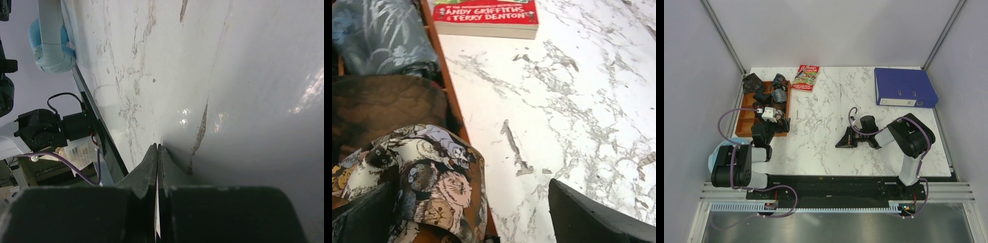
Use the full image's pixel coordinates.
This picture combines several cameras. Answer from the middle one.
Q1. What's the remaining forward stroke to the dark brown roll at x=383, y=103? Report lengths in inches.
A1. Still 1.5in.

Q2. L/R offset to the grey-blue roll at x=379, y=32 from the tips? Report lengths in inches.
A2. I'd say 2.5in to the left.

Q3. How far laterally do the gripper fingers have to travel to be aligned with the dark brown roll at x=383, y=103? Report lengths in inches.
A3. For the dark brown roll at x=383, y=103: 2.0in to the left.

